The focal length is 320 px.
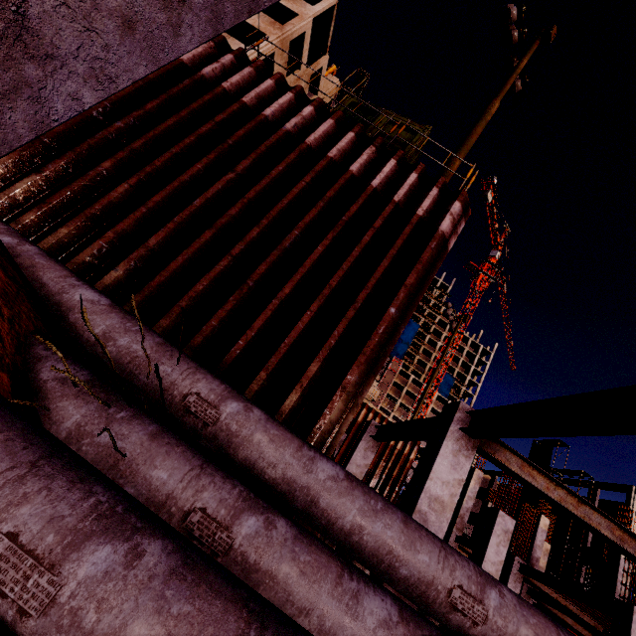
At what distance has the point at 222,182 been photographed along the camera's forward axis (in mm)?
5305

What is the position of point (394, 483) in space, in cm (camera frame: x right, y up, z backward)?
(462, -1006, -1933)

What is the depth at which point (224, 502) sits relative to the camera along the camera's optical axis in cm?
258

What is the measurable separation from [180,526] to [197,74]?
24.3ft

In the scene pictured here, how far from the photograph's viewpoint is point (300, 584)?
8.02 feet

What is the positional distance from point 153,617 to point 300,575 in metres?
1.32

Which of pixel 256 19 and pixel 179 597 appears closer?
pixel 179 597

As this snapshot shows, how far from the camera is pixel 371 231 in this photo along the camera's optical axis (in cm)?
552

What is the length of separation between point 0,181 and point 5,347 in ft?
12.6

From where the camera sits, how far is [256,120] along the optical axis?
19.6ft

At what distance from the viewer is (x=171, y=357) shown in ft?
11.5

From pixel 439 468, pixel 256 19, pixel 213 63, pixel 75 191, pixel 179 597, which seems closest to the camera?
pixel 179 597

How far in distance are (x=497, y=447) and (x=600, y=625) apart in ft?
54.7

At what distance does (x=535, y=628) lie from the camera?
3.18m

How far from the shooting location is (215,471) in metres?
2.75

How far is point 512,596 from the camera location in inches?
131

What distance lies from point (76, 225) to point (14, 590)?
456cm

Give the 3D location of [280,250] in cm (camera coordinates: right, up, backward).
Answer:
(-59, 106, -503)

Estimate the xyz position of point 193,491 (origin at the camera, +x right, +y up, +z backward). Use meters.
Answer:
(-1.00, -1.39, -2.55)

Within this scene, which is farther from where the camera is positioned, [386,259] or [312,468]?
[386,259]

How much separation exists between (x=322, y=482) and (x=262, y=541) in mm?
901

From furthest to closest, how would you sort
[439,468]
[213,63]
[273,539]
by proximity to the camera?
[213,63] → [439,468] → [273,539]

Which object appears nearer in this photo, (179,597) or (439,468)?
(179,597)
